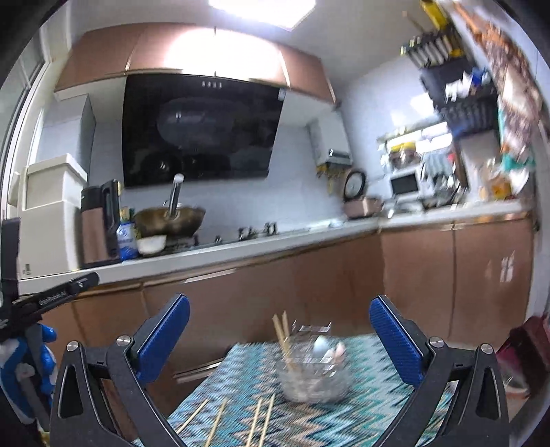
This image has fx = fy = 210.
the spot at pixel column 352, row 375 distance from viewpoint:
396 millimeters
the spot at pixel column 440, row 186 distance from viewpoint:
1109 millimeters
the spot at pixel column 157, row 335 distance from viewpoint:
76 millimeters
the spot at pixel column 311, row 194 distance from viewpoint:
1611 millimeters
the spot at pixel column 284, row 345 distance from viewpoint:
395 millimeters
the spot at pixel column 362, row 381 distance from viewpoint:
362 millimeters
